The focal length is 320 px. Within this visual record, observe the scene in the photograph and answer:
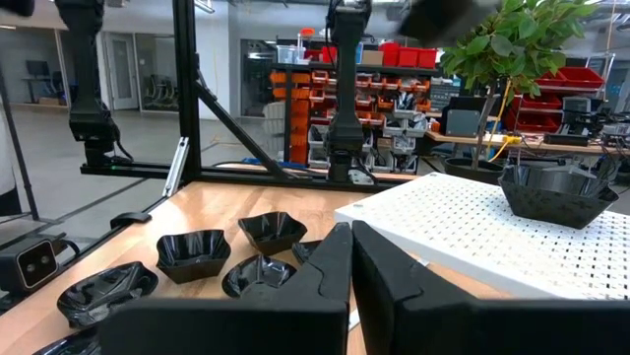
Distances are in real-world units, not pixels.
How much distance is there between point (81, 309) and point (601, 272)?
45.1cm

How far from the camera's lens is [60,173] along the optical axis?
129.42 inches

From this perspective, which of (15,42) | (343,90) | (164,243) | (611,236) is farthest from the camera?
(15,42)

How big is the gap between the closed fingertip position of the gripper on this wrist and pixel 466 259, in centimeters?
15.2

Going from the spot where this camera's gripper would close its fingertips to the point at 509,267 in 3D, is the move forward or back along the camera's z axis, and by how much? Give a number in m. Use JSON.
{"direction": "forward", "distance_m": 0.104}

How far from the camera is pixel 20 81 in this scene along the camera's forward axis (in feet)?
13.320

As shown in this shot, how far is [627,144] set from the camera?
2179 mm

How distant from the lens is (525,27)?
496mm

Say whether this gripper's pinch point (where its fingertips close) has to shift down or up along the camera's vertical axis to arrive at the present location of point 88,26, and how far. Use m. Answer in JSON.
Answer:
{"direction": "up", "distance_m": 0.345}

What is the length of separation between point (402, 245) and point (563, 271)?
0.352 ft

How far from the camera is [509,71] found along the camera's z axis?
1.722ft

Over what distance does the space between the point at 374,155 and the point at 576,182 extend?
2.260 metres

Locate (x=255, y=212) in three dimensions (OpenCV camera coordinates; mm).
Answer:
(-121, 67, 629)

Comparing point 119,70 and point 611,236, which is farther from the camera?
point 119,70

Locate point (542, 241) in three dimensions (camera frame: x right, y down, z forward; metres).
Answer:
(0.185, 0.051, 0.255)

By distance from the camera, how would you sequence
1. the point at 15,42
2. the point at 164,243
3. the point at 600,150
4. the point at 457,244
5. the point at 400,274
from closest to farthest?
the point at 400,274, the point at 457,244, the point at 164,243, the point at 600,150, the point at 15,42

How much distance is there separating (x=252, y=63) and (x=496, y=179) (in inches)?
184.69

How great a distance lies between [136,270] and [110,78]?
5278 mm

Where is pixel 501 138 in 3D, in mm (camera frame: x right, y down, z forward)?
(1315, -285, 2229)

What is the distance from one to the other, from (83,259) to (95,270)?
0.043 m

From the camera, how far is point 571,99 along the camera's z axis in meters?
3.502

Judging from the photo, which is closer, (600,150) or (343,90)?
(343,90)

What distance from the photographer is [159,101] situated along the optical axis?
4791mm

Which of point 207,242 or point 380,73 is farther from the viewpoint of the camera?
point 380,73

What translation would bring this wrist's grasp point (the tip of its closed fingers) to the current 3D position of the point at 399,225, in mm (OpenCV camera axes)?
(60, 21, 162)

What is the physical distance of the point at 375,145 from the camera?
2.504 metres

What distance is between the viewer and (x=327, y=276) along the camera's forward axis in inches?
2.61
